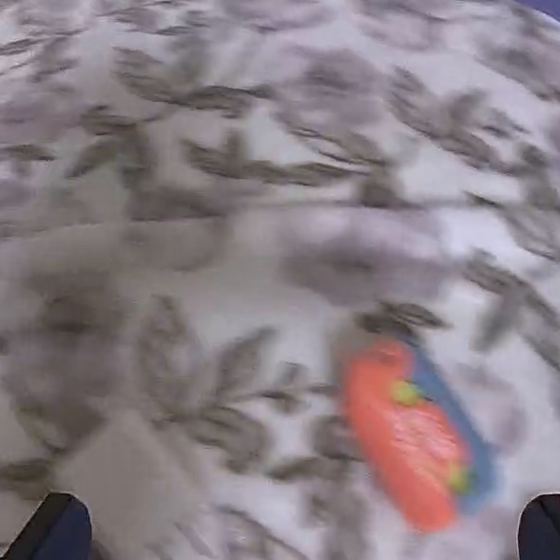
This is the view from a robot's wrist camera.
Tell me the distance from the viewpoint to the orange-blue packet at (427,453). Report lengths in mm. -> 202mm
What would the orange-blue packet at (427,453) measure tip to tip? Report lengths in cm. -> 7.3cm
